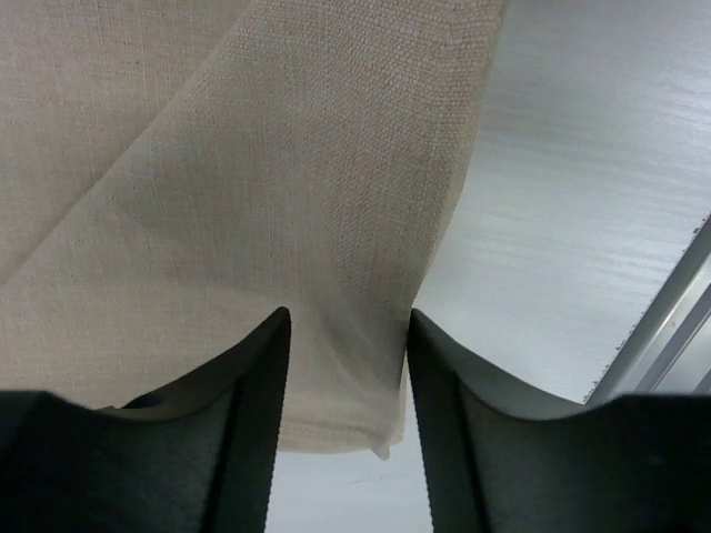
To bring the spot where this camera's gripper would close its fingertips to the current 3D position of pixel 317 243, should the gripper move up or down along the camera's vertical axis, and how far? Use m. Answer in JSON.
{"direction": "up", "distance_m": 0.026}

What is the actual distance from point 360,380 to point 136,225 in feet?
0.363

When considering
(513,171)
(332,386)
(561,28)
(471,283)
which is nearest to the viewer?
(561,28)

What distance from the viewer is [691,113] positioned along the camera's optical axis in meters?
0.145

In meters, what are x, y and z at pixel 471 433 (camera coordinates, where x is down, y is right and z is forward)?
(0.029, 0.019, 0.073)

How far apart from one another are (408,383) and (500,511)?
0.133 meters

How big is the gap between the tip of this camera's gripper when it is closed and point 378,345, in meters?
0.031

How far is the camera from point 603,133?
14.7 cm

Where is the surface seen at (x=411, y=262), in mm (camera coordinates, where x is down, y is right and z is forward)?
(-1, 19, 163)

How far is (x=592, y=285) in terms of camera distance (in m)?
0.177

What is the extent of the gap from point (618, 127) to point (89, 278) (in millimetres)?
201

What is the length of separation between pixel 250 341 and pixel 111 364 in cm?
11.1

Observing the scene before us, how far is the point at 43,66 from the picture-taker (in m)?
0.125

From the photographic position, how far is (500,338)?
18.8 cm

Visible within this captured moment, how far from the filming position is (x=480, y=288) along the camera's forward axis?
0.175m

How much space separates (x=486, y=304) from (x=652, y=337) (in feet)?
0.265

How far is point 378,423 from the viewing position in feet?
0.681

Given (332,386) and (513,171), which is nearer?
(513,171)

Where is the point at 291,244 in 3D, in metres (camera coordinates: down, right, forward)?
(-0.008, -0.026, 0.161)

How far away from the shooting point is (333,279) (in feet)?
0.541

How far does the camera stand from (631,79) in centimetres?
13.8

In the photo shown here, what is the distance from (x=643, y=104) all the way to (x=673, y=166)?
0.028m

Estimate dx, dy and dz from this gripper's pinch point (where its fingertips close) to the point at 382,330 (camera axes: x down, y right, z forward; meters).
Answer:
(0.008, 0.012, 0.022)

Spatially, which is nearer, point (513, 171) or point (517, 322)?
point (513, 171)

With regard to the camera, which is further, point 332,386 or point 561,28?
point 332,386

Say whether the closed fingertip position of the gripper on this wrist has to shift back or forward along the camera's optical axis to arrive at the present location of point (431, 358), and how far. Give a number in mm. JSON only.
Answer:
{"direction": "back", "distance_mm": 41}

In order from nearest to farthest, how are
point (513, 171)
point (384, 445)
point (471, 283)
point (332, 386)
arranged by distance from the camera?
point (513, 171), point (471, 283), point (332, 386), point (384, 445)
